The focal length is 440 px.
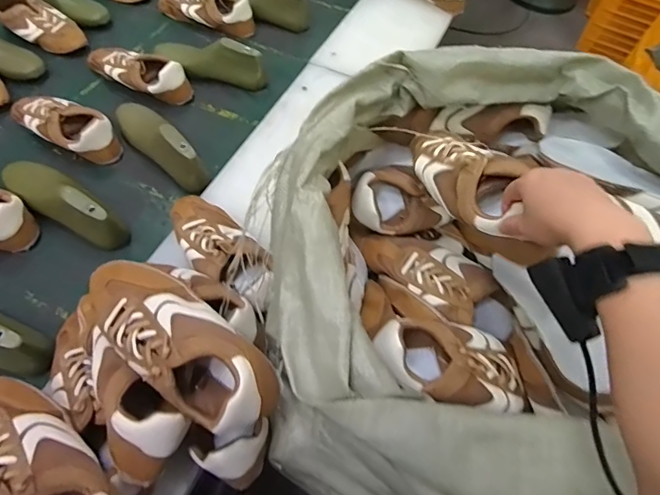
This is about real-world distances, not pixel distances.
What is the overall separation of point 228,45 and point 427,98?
1.844 ft

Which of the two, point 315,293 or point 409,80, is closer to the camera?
point 315,293

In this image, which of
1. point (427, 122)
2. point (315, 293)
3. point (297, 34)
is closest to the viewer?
point (315, 293)

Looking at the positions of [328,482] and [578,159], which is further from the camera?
[578,159]

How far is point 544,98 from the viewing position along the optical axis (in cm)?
62.0

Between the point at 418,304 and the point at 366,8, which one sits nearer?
the point at 418,304

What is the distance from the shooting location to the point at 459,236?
2.269 ft

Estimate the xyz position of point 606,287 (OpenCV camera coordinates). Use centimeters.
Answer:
(18.9, 2.7, 30.9)

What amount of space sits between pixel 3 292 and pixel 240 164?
1.500ft

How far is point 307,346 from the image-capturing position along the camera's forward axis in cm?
45.0

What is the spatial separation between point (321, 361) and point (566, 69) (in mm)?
505

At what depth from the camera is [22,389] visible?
0.506m

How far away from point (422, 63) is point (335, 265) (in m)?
0.298

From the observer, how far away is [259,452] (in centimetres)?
53.4

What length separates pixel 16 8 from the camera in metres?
0.994

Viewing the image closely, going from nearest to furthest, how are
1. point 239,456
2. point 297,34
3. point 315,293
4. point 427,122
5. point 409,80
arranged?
point 315,293, point 239,456, point 409,80, point 427,122, point 297,34

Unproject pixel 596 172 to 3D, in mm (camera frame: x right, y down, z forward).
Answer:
(376, -107, 632)

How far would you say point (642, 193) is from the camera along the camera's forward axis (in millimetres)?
587

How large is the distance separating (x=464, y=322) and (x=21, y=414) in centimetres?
54.5

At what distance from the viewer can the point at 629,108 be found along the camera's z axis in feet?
1.879

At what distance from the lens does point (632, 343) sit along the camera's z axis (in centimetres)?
28.7

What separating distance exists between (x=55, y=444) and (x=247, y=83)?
32.33 inches

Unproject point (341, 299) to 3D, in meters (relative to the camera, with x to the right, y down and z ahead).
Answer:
(0.011, 0.053, 0.454)
